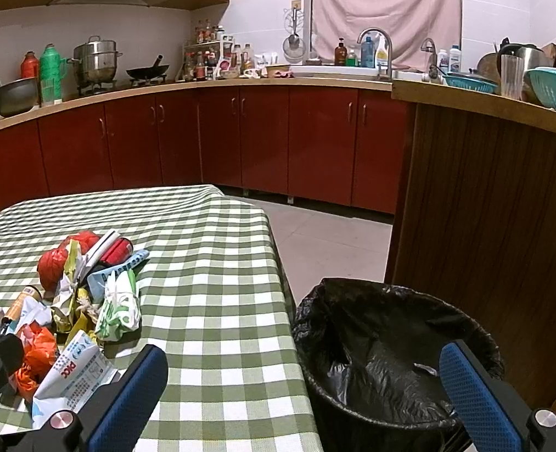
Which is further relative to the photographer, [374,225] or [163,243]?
[374,225]

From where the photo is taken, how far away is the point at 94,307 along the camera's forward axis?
25.4 centimetres

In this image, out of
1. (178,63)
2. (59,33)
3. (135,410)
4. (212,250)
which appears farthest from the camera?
(178,63)

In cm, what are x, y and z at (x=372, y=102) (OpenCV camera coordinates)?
(46.5, -63.0, 158.1)

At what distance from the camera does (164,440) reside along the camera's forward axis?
0.527ft

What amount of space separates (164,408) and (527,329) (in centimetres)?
74.2

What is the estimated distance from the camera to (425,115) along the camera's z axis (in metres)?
0.542

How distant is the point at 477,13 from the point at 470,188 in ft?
6.060

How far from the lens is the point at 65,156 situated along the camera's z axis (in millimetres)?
1319

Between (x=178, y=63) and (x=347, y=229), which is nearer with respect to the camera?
(x=347, y=229)

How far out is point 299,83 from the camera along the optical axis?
1.706 metres

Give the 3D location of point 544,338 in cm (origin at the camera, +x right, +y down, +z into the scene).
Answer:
(59.8, 24.2, 55.0)

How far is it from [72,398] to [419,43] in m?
2.370

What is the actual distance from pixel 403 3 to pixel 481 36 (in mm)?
564

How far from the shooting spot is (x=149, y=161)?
5.938ft

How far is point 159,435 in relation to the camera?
0.536 ft

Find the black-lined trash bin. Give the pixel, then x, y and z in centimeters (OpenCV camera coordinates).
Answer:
(386, 369), at (13.7, 18.2, 38.7)

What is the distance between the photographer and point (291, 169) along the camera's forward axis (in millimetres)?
1948
